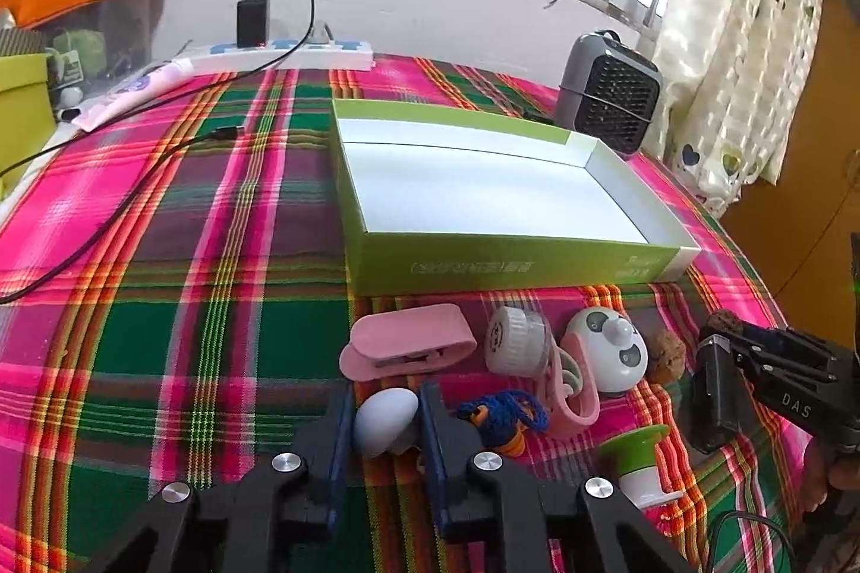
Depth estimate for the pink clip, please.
121 millimeters.

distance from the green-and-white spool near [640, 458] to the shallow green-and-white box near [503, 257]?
100 millimeters.

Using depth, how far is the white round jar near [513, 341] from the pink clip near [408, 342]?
39 millimeters.

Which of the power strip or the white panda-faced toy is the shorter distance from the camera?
The white panda-faced toy.

